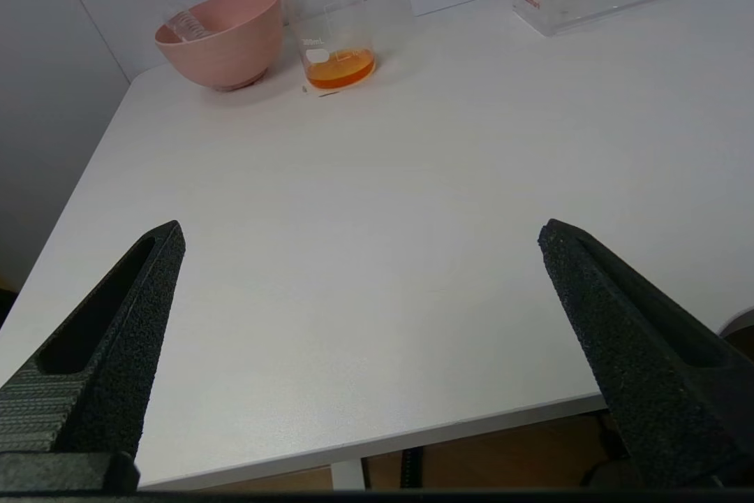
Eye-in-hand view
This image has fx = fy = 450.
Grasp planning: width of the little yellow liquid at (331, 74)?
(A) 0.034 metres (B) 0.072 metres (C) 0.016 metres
(A)
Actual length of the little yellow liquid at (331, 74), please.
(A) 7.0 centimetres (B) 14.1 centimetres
(A)
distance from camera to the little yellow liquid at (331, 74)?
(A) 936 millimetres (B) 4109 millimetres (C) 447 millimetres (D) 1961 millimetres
(C)
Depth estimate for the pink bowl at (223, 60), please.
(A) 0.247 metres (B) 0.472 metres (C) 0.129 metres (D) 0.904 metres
(B)
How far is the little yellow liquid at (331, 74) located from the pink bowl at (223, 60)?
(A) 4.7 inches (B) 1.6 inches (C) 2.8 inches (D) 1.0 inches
(A)
